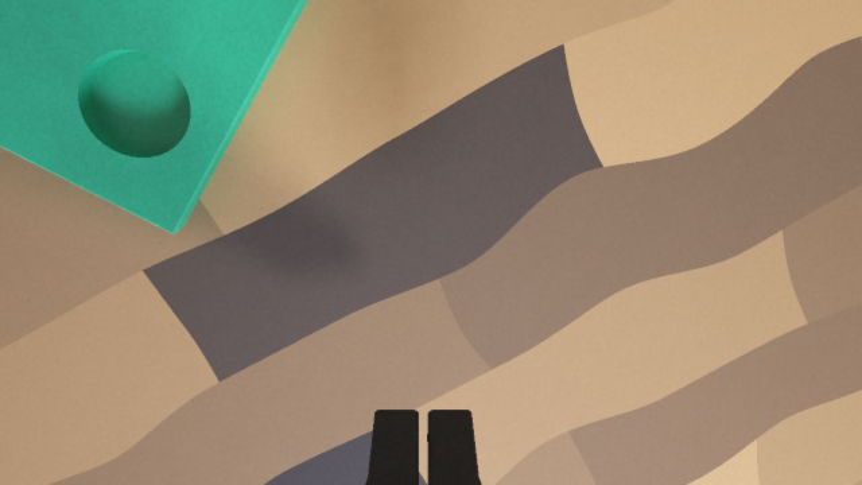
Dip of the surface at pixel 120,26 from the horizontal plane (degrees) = 0 degrees
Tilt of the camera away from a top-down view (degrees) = 19 degrees
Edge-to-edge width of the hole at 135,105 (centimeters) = 2 centimetres
